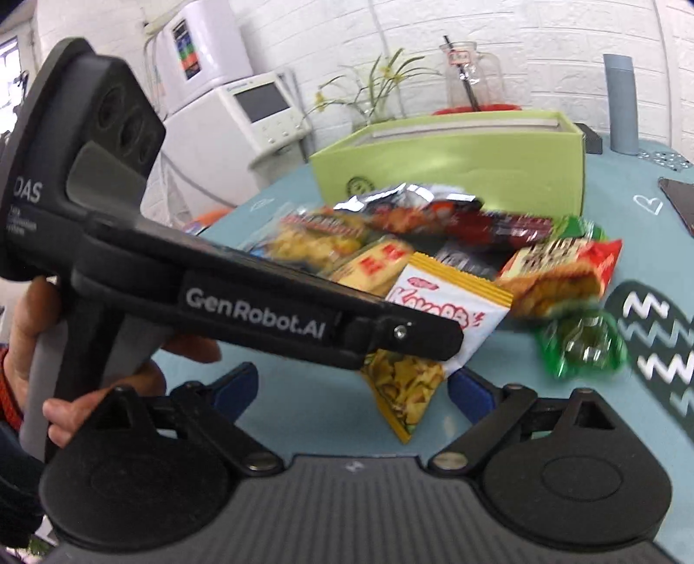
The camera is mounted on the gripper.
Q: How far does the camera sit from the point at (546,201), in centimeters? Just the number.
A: 25.3
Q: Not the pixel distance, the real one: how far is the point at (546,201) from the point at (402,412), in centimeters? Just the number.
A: 23.4
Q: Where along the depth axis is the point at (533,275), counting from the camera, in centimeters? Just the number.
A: 15.9
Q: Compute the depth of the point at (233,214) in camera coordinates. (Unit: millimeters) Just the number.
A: 566
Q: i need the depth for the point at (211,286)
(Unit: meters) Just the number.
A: 0.069
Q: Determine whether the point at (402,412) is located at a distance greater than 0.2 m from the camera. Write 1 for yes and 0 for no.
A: 0
